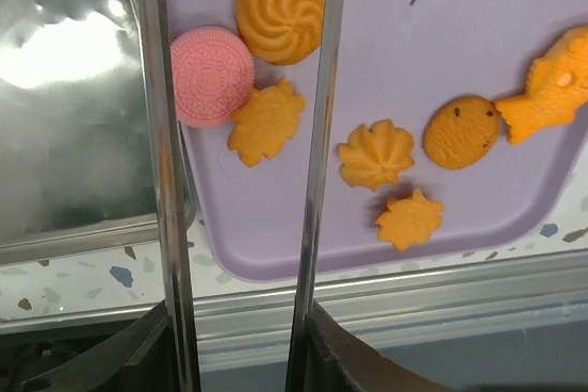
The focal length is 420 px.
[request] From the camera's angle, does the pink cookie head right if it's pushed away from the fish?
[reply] no
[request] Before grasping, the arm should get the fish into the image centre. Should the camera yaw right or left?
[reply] right
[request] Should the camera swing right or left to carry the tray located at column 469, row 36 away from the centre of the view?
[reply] left
